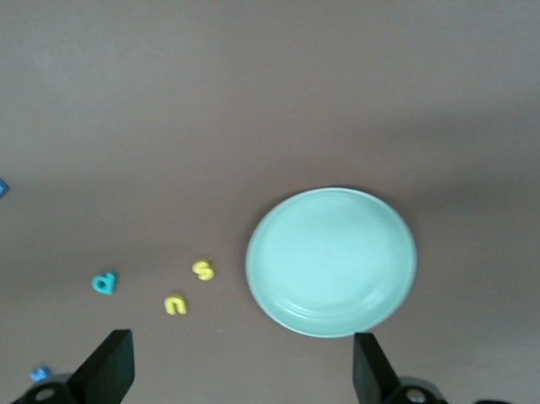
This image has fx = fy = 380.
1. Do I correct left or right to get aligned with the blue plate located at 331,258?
Going by the photo, right.
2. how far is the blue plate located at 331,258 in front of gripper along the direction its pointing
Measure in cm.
About 30.2cm along the axis.
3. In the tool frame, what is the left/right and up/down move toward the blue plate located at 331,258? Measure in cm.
It's 8.8cm to the right and 4.3cm down in the gripper's frame.
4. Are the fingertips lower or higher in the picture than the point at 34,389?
In the picture, the fingertips appear higher than the point at 34,389.
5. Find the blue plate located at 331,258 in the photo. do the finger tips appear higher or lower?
In the photo, the finger tips appear lower than the blue plate located at 331,258.
